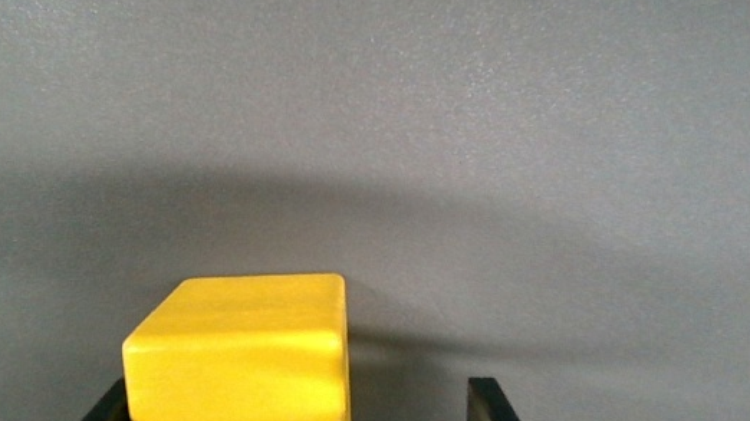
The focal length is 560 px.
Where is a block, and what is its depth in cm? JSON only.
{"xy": [237, 364], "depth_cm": 12.1}
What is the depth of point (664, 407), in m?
0.18
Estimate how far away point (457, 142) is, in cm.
16.6
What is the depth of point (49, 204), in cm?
16.9
